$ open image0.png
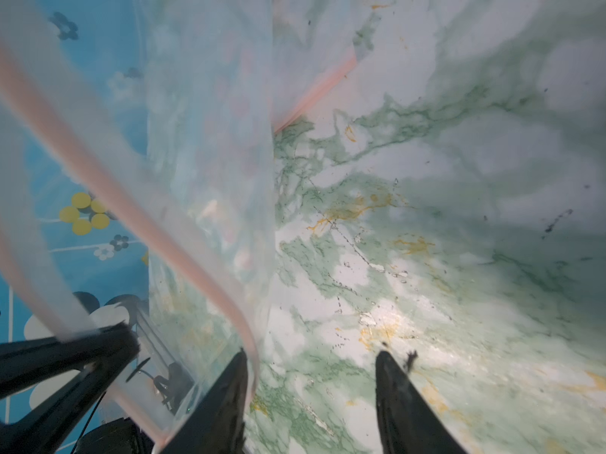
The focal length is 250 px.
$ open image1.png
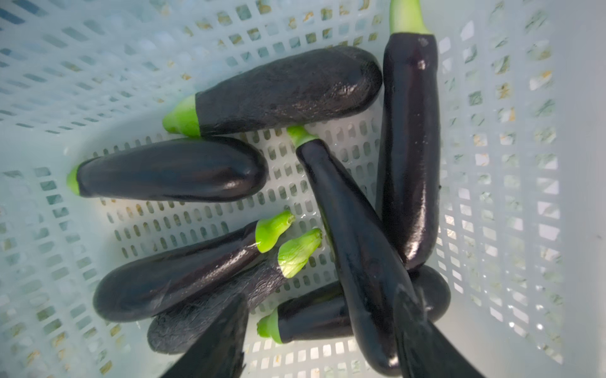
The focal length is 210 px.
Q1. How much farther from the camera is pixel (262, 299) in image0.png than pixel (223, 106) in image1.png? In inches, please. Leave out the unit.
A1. 4.6

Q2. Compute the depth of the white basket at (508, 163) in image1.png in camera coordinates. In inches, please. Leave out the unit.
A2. 4.3

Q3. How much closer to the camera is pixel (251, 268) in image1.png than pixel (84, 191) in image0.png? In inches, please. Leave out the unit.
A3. 11.8

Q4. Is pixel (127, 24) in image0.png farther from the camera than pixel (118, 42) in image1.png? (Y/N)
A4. Y

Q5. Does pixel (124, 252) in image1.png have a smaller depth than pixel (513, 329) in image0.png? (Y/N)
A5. N

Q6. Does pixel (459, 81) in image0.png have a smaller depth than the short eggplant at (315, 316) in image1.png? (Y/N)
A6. Y

